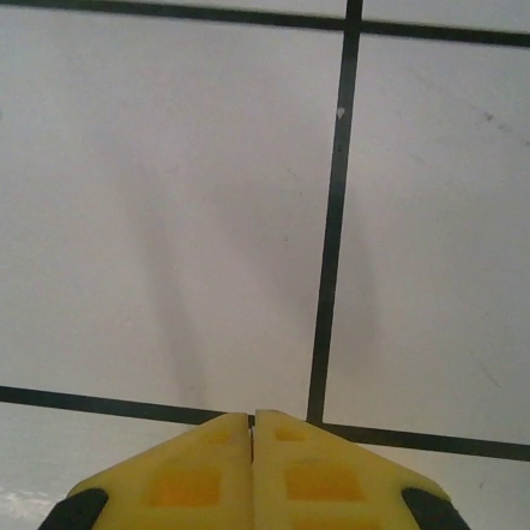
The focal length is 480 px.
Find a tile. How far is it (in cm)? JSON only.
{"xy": [480, 297], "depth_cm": 11.4}
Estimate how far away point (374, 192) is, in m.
0.116
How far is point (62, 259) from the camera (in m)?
0.118
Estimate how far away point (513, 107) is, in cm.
11.5
